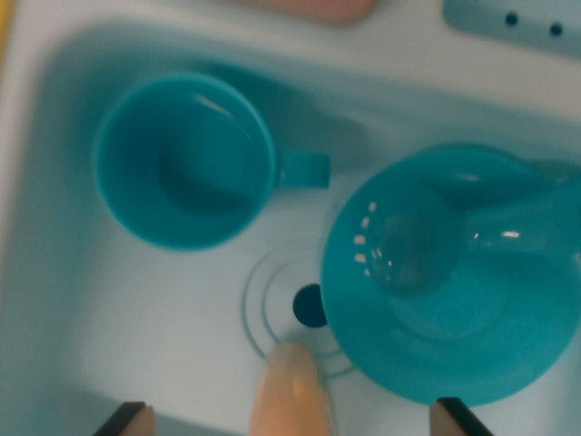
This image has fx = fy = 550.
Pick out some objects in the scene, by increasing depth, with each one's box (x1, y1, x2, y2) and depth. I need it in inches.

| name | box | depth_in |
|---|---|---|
| orange plastic object | [248, 343, 335, 436] | 7.1 |
| teal ladle | [366, 179, 581, 298] | 7.5 |
| teal mug | [94, 73, 330, 249] | 8.6 |

